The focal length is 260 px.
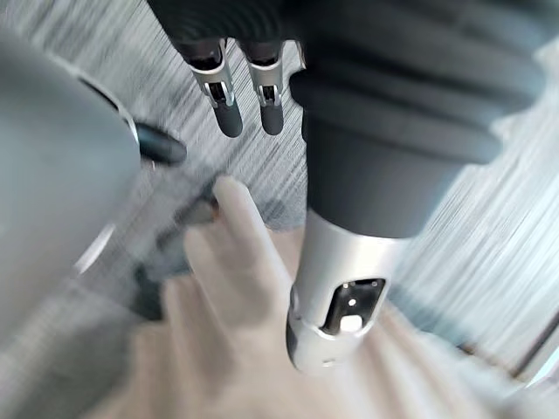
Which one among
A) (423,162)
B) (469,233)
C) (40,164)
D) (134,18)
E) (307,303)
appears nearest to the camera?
(423,162)

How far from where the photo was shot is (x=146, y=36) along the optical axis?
554mm

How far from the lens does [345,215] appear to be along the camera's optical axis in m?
0.074

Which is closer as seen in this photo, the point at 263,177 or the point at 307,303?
the point at 307,303

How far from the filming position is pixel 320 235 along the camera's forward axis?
82 millimetres

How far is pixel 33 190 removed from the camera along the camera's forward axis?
0.435 feet

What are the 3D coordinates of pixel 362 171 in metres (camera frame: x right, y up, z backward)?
(0.019, 0.011, -0.065)

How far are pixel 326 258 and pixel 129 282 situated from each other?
695 mm

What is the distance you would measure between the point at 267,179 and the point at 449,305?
0.744 metres

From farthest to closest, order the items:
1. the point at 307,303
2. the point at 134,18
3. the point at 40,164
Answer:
the point at 134,18
the point at 40,164
the point at 307,303

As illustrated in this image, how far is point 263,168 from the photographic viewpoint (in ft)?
2.166

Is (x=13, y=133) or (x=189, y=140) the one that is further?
(x=189, y=140)

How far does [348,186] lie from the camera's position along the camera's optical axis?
0.226 ft

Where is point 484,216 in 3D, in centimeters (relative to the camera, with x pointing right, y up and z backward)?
(62.1, 0.5, -83.2)

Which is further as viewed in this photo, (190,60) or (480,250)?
(480,250)

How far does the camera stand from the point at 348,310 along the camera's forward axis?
92mm

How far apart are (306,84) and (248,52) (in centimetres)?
9.3

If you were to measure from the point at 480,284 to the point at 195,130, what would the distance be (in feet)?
3.322

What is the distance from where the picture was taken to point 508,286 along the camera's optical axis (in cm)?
93.5

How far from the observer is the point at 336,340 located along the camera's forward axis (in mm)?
102

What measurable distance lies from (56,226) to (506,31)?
0.646 feet

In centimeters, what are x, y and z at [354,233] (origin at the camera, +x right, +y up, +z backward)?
(1.9, -0.5, -7.5)
